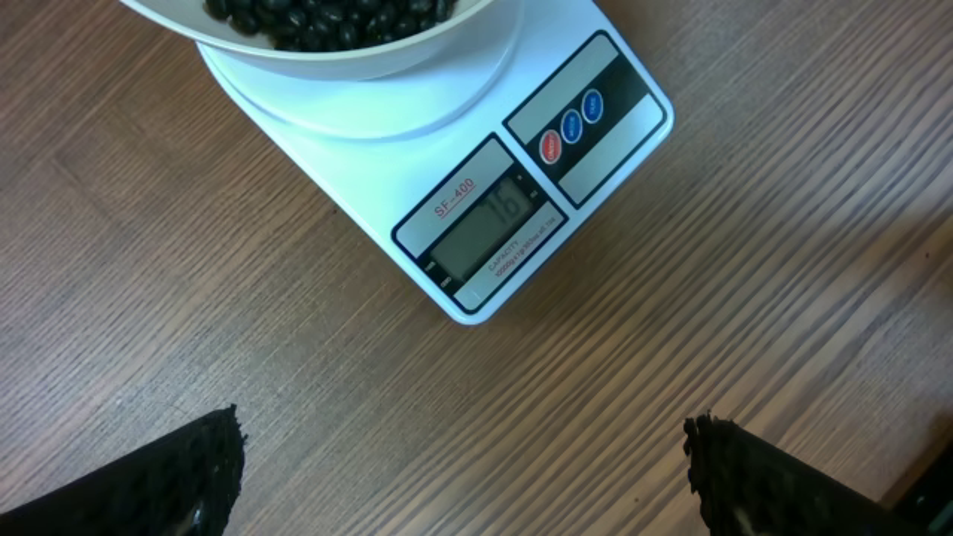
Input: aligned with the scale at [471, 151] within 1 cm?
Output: no
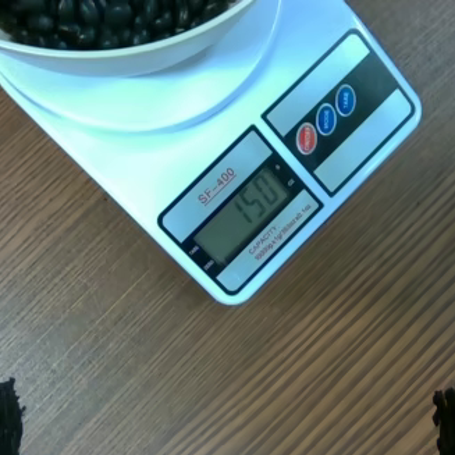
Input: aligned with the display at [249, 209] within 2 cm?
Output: yes
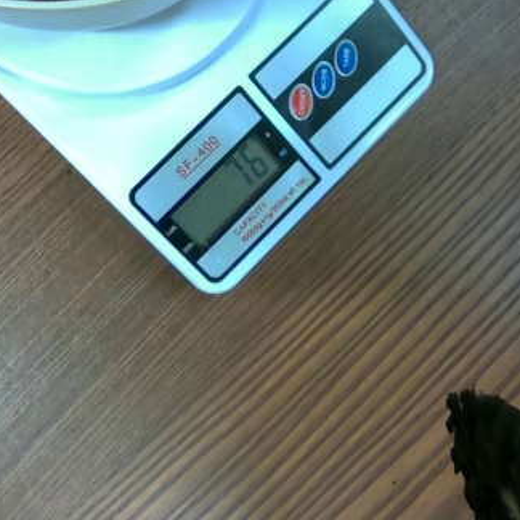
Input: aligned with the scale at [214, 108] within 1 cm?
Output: no
